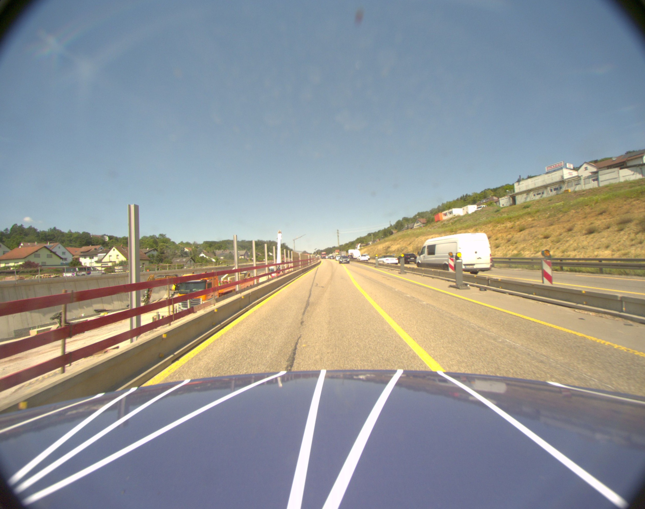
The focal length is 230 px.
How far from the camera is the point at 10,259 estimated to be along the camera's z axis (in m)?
74.3

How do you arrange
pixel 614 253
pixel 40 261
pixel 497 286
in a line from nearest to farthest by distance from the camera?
1. pixel 497 286
2. pixel 614 253
3. pixel 40 261

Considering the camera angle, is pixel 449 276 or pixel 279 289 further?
pixel 449 276

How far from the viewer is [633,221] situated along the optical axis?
54.6 ft

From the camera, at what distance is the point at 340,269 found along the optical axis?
993 inches

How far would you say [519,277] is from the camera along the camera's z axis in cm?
1279

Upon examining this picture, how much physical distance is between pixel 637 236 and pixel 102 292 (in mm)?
51091

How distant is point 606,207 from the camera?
65.3 ft

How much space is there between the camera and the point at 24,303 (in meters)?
21.1

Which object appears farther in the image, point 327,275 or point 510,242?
point 510,242

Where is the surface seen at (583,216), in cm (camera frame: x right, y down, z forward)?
(2427, -383, 2118)

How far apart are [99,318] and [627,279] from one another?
41.8 metres

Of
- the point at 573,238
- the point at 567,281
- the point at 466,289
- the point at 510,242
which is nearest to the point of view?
the point at 466,289

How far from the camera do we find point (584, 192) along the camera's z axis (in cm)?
3910

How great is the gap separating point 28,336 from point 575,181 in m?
87.8

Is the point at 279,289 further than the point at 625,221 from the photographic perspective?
No

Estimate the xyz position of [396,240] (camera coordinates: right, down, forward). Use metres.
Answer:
(25.53, -5.90, 79.79)

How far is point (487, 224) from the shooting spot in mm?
35556

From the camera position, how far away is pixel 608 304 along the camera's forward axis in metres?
4.93

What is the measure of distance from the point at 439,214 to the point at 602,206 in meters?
60.4

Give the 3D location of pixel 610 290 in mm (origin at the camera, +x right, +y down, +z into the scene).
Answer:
(10568, 1239, 8342)

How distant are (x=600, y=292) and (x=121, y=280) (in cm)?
4486

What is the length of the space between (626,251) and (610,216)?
6495mm
